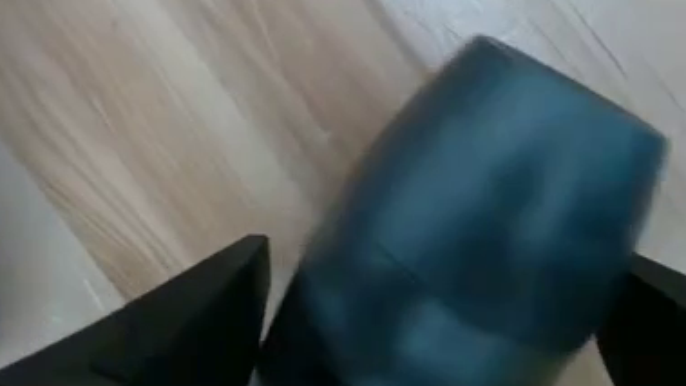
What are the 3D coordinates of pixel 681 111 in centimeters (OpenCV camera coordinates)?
(6.5, -1.6, 10.9)

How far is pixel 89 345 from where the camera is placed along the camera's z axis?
0.068 meters

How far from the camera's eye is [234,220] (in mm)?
121

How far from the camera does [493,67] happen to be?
82 millimetres

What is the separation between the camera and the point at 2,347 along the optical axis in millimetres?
129

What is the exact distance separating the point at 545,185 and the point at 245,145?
0.207 ft

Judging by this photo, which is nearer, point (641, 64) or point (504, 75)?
point (504, 75)

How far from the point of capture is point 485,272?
7.8cm

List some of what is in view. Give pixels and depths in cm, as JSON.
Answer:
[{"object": "dark grey pod", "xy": [471, 278], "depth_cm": 7.8}]

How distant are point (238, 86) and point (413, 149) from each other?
1.93 inches

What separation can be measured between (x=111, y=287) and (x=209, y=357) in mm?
54

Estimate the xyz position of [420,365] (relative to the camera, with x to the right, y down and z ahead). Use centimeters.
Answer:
(1.0, 2.3, 7.9)

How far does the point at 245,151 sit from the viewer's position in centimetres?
11.9

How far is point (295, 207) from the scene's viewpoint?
0.119m

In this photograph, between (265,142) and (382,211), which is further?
(265,142)

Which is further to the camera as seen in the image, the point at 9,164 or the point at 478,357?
the point at 9,164

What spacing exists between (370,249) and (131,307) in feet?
0.106

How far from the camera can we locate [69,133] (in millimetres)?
123
